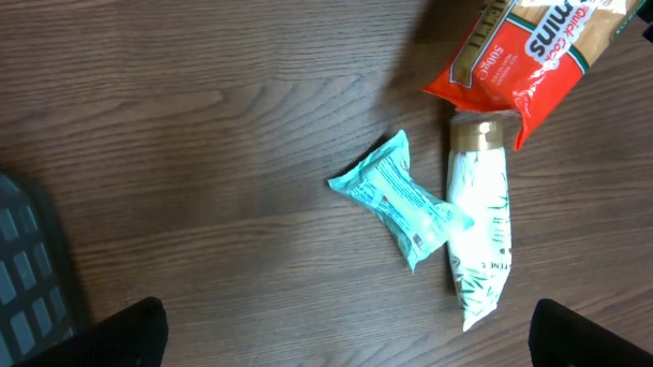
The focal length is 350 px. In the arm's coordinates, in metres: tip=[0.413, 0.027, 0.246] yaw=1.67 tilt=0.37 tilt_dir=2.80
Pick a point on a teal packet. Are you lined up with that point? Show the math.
Teal packet: at (421, 219)
Going straight down, the gripper lands at: (299, 197)
Offset right in the picture ≈ 0.113 m
Offset up in the picture ≈ -0.017 m
Picture right, in the arm's axes = (cos(yaw), sin(yaw)) = (cos(1.67), sin(1.67)) = (-0.099, 0.995)
Picture up, in the arm's axes = (-sin(yaw), cos(yaw)) = (-0.995, -0.099)
Move = offset right × picture right + offset up × picture up = 0.113 × (-0.099, 0.995) + (-0.017) × (-0.995, -0.099) = (0.006, 0.114) m
Target = tip + move = (0.413, 0.027) + (0.006, 0.114) = (0.419, 0.141) m
Length of the move = √(0.006² + 0.114²) = 0.114 m
Lined up (within 0.02 m)? 0.114 ≥ 0.02, so no
